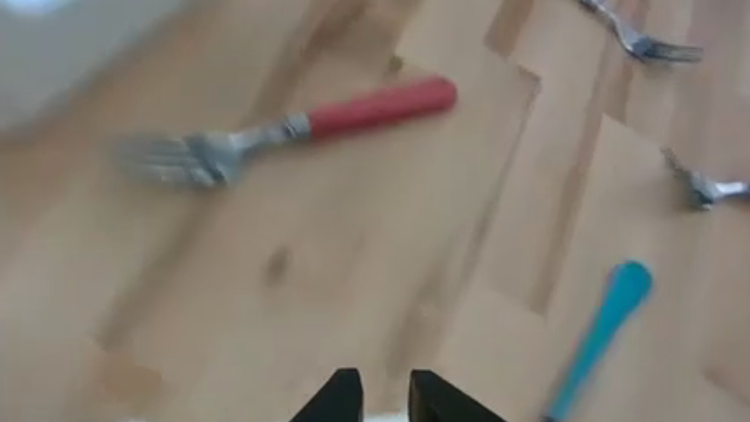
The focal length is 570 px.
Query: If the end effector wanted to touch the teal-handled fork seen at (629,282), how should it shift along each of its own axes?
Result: right 144 millimeters; down 40 millimeters; forward 185 millimeters
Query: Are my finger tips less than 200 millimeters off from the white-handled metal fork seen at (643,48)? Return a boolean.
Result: false
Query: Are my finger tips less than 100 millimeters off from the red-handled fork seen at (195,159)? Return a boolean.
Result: false
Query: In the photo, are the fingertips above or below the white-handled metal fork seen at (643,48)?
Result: below
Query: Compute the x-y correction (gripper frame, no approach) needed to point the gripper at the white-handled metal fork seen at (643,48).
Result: right 196 millimeters; up 81 millimeters
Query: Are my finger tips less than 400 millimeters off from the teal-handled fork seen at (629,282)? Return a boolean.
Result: true
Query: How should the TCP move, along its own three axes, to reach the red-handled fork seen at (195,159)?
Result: left 75 millimeters; up 24 millimeters; forward 171 millimeters
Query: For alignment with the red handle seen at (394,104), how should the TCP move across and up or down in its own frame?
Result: right 20 millimeters; up 47 millimeters
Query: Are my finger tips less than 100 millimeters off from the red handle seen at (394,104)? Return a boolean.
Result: false
